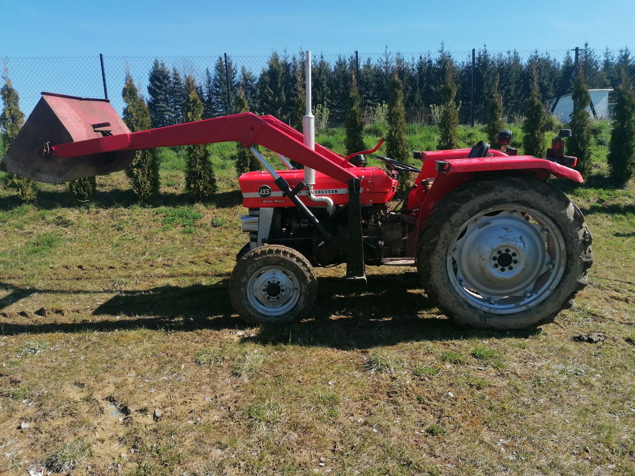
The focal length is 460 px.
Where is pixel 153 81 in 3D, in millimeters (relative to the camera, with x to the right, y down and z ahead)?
(-6502, -6212, 18250)

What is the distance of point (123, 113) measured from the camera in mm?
9844

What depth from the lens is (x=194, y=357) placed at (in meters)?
3.57

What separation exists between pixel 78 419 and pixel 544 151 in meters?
10.7

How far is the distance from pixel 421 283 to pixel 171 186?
7.15 m

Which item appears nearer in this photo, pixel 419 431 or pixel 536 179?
pixel 419 431

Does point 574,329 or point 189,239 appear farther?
point 189,239

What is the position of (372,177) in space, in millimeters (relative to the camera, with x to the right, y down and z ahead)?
(540, -589, 4477)

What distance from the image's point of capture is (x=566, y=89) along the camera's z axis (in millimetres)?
18219

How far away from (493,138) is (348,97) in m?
3.52

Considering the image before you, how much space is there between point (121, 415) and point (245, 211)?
6166 mm

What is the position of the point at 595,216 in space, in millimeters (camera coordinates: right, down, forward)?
(5286, -413, 8727)

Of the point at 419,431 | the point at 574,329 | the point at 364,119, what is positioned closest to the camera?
the point at 419,431

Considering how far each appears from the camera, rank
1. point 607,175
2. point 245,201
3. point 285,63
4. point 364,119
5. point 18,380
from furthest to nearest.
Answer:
point 285,63 → point 364,119 → point 607,175 → point 245,201 → point 18,380

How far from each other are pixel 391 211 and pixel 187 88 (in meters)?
7.25

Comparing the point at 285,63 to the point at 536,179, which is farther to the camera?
the point at 285,63

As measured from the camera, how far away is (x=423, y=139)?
12.6 m

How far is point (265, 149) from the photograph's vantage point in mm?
11875

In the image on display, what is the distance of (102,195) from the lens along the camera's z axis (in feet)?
31.3

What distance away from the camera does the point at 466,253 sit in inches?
153

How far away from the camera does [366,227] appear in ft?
14.8

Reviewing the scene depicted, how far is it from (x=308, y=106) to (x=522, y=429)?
9.14 feet

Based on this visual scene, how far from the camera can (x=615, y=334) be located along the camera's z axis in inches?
149
